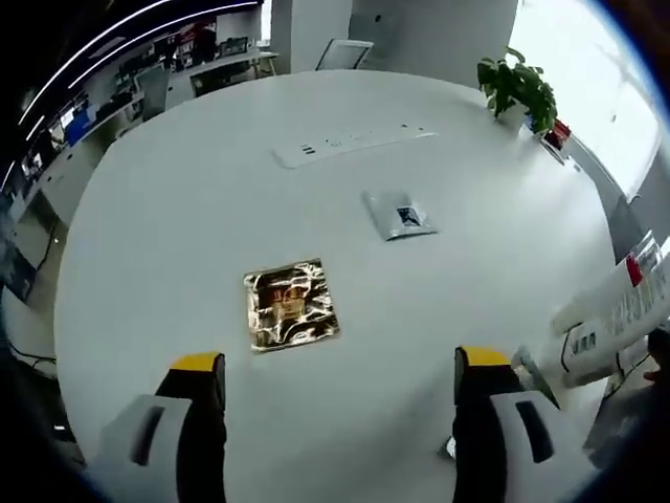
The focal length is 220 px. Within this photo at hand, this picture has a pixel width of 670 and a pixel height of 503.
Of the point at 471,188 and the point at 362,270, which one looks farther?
the point at 471,188

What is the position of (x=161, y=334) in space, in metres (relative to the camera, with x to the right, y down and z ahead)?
(-0.149, 0.070, 0.129)

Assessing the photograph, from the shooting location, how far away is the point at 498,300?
170mm

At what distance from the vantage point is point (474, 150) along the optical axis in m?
0.343

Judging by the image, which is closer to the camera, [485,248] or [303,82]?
[485,248]

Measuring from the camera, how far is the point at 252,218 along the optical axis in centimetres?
20.3

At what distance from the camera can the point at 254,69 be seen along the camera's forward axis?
1.994 m

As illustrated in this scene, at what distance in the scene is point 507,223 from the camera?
0.232 meters

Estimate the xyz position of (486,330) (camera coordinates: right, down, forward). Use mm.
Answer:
(127, 70, 153)

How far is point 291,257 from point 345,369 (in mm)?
99

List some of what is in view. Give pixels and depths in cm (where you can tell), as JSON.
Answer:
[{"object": "small white sachet", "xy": [398, 216], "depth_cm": 21.6}, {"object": "white power strip", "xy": [351, 144], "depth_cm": 29.1}, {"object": "white tube", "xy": [618, 314]}, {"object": "gold sachet", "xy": [290, 304], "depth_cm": 15.8}, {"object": "potted plant", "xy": [518, 89]}, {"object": "round white table", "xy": [157, 241], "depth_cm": 17.8}]

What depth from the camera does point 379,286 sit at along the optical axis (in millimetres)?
173

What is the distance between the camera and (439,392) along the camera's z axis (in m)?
0.126

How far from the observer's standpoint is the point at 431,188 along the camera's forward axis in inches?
9.84

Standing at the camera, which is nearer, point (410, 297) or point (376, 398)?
point (376, 398)

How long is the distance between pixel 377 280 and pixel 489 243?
0.476 feet

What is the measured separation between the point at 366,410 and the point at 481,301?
0.135 metres

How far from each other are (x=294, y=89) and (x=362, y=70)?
18.67 inches
